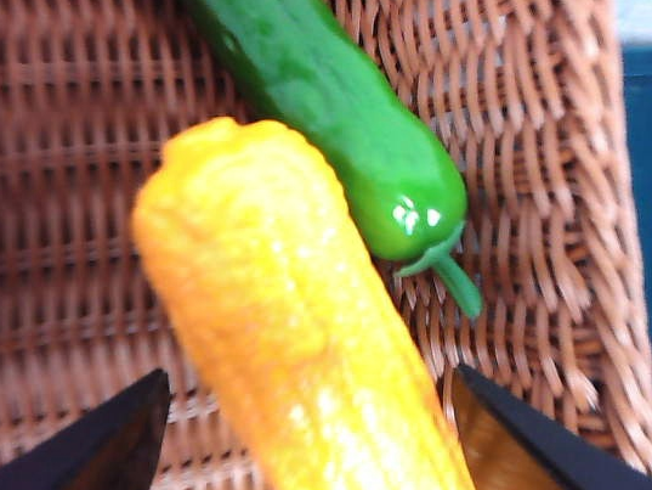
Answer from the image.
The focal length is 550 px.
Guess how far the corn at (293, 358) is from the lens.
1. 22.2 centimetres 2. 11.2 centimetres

2

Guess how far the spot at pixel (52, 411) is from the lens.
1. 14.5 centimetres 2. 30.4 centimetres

1

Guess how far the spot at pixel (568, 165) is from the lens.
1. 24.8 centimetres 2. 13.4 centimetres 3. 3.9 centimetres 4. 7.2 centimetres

2

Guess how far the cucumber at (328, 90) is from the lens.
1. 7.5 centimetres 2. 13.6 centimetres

2

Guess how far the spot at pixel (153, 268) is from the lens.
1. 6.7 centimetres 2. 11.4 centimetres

2

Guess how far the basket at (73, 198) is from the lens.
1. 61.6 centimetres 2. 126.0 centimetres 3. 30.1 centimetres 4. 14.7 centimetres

4

